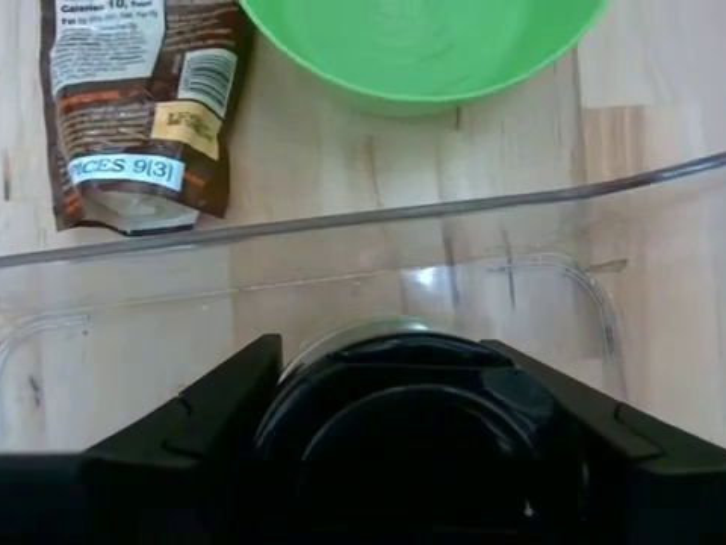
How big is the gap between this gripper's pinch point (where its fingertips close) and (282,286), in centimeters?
7.7

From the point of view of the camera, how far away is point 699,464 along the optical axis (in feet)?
0.193

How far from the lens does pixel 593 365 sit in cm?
18.2

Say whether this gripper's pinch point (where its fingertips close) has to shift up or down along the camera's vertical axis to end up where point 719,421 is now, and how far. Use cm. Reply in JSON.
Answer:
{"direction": "down", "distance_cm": 3.5}

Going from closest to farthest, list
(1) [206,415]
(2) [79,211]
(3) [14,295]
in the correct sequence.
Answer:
(1) [206,415], (2) [79,211], (3) [14,295]

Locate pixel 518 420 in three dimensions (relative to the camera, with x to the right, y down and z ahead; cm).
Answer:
(2.1, 2.1, 6.9)

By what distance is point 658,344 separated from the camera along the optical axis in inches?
7.23

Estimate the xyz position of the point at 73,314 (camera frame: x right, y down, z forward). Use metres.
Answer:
(-0.106, 0.015, 0.173)

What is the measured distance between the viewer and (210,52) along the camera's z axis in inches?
6.56

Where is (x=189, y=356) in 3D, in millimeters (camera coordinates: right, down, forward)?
(-63, 30, 174)

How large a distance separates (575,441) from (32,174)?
19.4 centimetres

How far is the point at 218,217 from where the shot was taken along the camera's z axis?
0.532ft

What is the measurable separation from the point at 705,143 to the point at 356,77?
0.131m

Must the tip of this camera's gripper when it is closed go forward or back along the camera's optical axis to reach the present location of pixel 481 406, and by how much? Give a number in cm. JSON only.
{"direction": "back", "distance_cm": 4.1}

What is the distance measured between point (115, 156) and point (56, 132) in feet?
0.121

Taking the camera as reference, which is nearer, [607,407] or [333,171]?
[607,407]

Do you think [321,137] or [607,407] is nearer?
[607,407]

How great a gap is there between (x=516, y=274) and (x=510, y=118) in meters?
0.058

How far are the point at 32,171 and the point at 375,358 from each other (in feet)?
0.561

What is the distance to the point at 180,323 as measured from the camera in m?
0.175

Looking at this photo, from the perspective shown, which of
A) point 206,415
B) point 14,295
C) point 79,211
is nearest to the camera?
point 206,415

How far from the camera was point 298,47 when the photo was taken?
0.174 meters

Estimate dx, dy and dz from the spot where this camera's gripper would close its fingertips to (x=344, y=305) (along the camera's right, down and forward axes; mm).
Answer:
(-12, -7, 69)

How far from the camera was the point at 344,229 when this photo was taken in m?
0.179

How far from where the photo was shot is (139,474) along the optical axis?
0.140 feet

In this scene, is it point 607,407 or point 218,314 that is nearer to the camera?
point 607,407

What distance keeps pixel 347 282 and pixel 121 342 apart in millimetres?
85
